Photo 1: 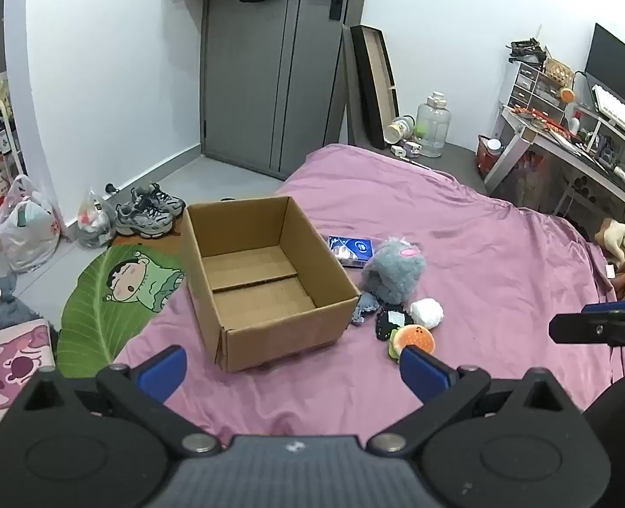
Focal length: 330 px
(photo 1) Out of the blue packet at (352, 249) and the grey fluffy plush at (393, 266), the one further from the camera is the blue packet.
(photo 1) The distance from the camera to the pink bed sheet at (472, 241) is 621mm.
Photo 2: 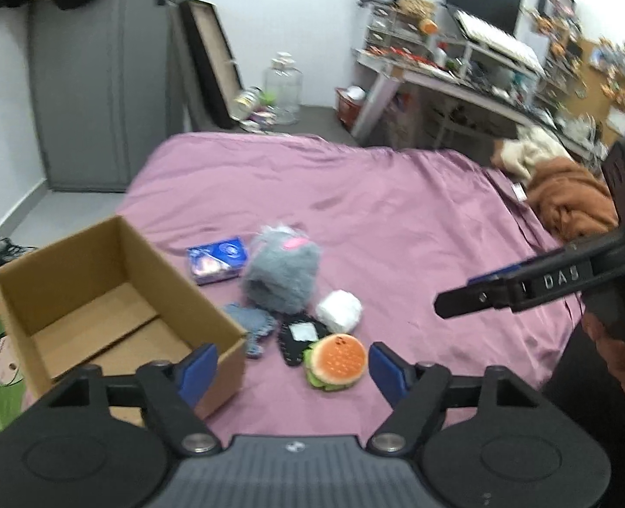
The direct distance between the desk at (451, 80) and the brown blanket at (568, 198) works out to 411mm.
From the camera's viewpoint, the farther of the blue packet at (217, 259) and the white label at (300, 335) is the blue packet.
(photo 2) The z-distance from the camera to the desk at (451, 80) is 697mm.
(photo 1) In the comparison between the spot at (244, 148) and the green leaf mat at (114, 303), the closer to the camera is the green leaf mat at (114, 303).
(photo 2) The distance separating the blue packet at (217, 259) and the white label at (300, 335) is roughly 143mm.
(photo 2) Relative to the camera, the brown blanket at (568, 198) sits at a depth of 583mm.
